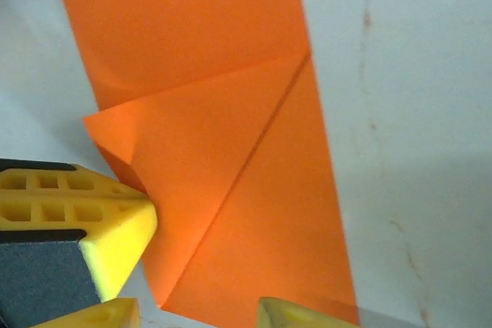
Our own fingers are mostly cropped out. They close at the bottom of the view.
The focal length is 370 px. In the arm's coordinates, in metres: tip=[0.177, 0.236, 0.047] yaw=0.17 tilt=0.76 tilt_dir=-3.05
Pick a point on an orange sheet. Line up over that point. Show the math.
Orange sheet: at (193, 48)
Spot straight below the gripper: (278, 255)
Gap right in the image ≈ -0.036 m
Gap up in the image ≈ 0.061 m
Image right, in the arm's axes = (cos(yaw), sin(yaw)) = (cos(0.17), sin(0.17)) = (0.986, 0.169)
Image up, in the arm's axes = (-sin(yaw), cos(yaw)) = (-0.169, 0.986)
Move = gap right * image right + gap up * image up = -0.036 * (0.986, 0.169) + 0.061 * (-0.169, 0.986) = (-0.046, 0.054) m
New position = tip + move = (0.177, 0.236) + (-0.046, 0.054) = (0.131, 0.290) m
Distance to move = sqrt((-0.046)^2 + 0.054^2) = 0.071 m
Lined up before the move (within 0.02 m)? 0.071 >= 0.02, so no
